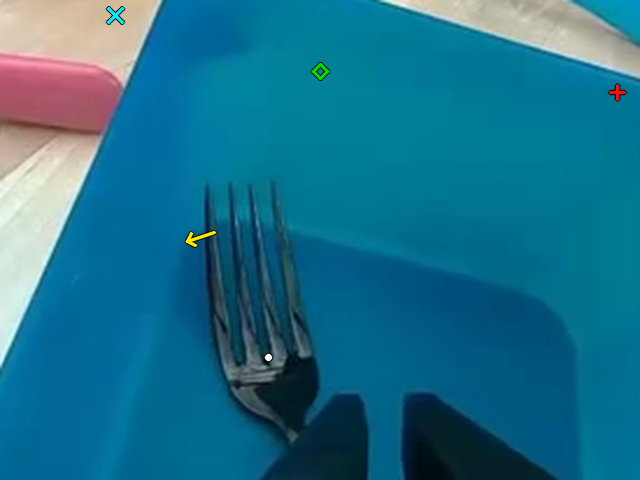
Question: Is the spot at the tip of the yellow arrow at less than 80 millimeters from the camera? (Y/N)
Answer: N.

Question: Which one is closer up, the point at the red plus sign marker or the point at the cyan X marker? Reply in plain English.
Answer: The point at the red plus sign marker, it seems.

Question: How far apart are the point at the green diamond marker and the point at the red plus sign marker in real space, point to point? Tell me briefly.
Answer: Roughly 64 millimeters.

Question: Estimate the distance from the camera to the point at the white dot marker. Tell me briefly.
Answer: Estimated at 172 millimeters.

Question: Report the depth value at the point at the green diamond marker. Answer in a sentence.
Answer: The camera is 167 millimeters from the point at the green diamond marker.

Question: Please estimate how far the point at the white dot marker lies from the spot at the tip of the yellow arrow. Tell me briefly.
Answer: approx 37 millimeters

